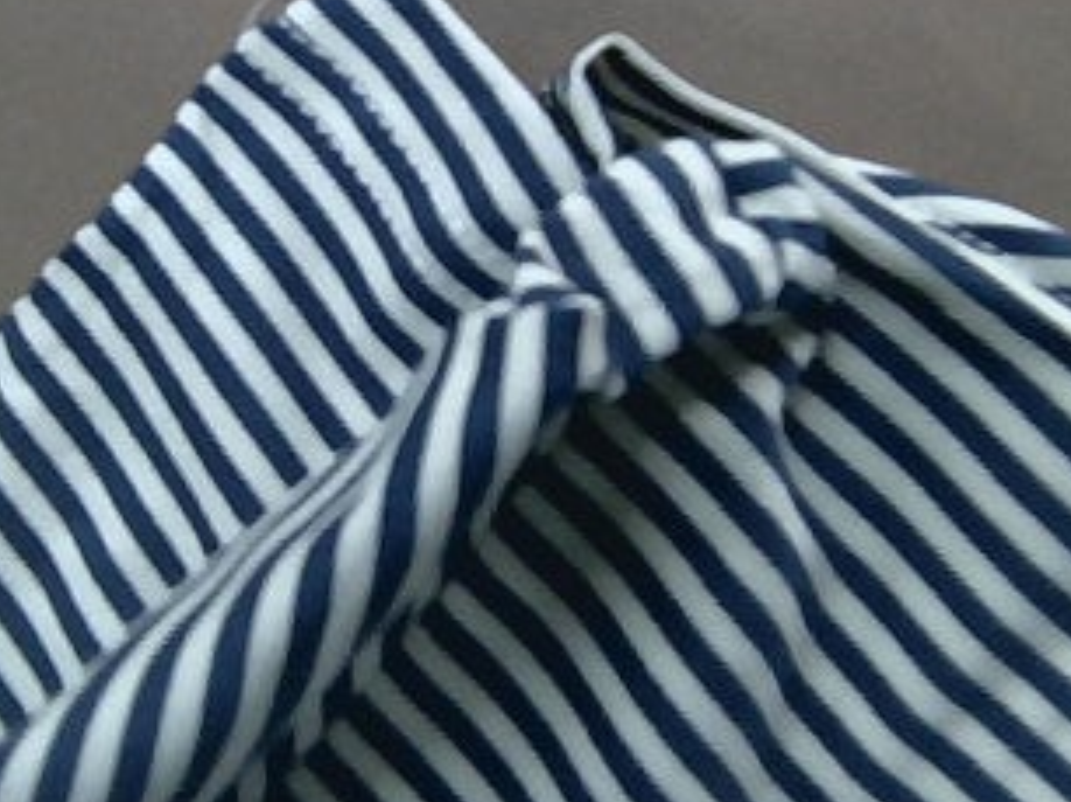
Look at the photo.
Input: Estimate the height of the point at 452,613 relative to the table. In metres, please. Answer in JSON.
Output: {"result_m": 0.019}
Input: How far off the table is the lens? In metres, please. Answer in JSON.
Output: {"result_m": 0.192}
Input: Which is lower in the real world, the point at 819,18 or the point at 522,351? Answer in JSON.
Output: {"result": "point at 819,18"}
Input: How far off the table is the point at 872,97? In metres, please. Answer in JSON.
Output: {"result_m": 0.000}
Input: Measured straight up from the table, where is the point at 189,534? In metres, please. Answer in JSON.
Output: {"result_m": 0.016}
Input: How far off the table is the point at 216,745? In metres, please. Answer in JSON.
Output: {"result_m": 0.037}
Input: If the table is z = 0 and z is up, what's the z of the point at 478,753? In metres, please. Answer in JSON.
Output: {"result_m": 0.019}
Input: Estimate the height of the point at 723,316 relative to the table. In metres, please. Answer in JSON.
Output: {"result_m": 0.026}
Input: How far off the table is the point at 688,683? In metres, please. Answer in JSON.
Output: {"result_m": 0.020}
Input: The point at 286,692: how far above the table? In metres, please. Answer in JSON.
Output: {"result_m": 0.036}
